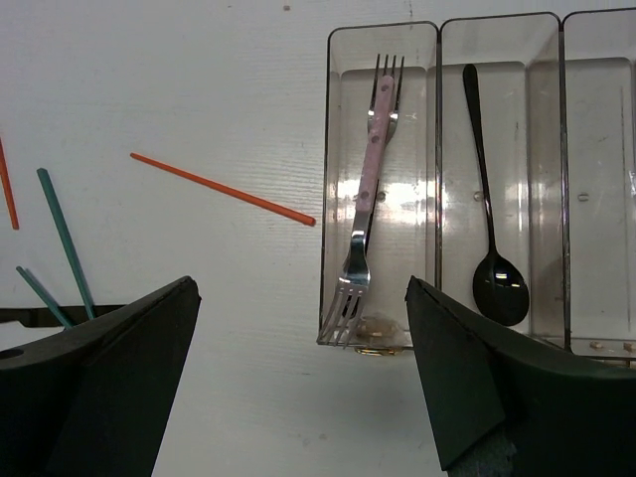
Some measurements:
**left/right distance from the fingertips to the red chopstick located at [224, 189]
Answer in mm. Roughly is fine.**
left 79

**Do you need to move left to be aligned with the black spoon located at [492, 278]?**
no

**What's the along-axis gap between the gripper tips and the red chopstick located at [224, 189]? Answer in mm. Roughly is fine.**
175

**Is the containers located at [438, 149] sitting left or right of the fingertips?**
right

**If the end effector travels 300 mm straight along where it's pointed, does it stop short of the containers located at [438, 149]?**
no

**Along the approach axis only, how far from the fingertips to the black spoon located at [492, 278]? Answer in mm. Roughly is fine.**
86

